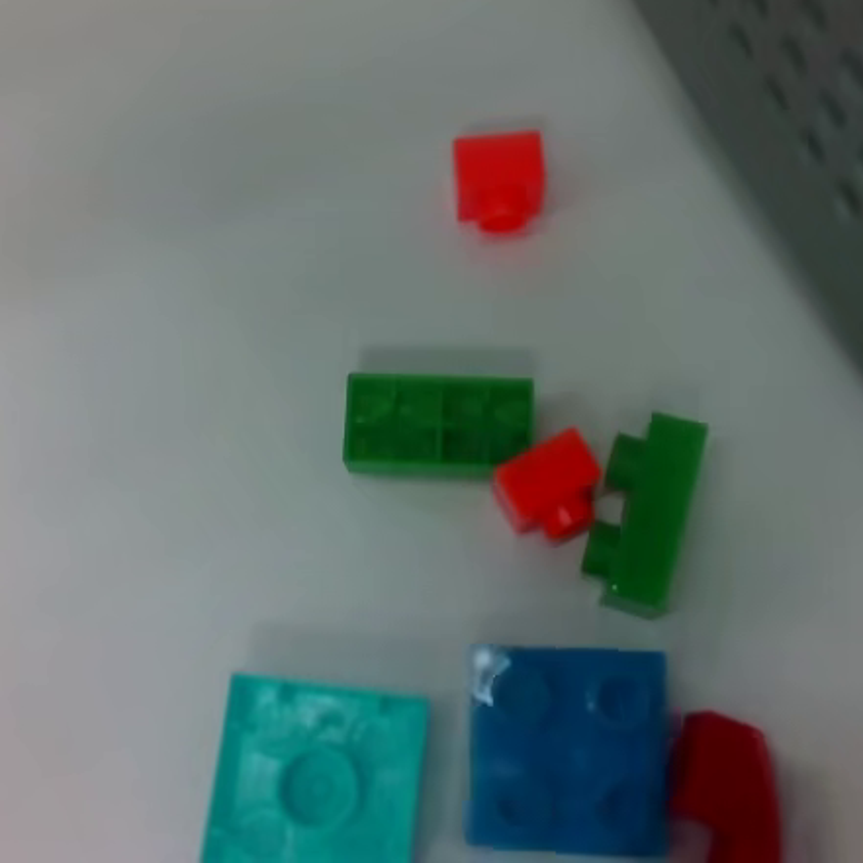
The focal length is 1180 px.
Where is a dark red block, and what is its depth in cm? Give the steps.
Pixel: (723, 789)
Endpoints: (672, 786), (775, 786)
Span in pixels = 775 - 672 = 103 px
True span ≈ 1.6 cm
Depth = focal length × true span / span in pixels = 1180 × 1.6 / 103 = 18.3 cm
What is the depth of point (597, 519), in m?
0.20
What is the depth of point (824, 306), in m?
0.21
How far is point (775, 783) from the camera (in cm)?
19.2
